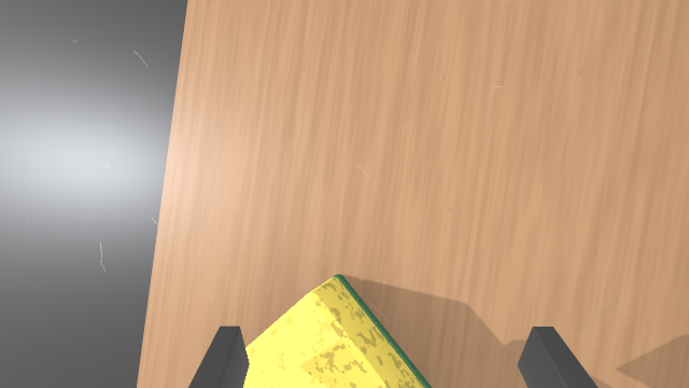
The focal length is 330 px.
- fingertips to pixel (197, 198): 0.125 m
- left or right from the fingertips to pixel (466, 31): Right
- fingertip distance (pixel (452, 208)): 0.064 m
- pixel (466, 31) vertical misalignment, end effector frame: Up 0.088 m
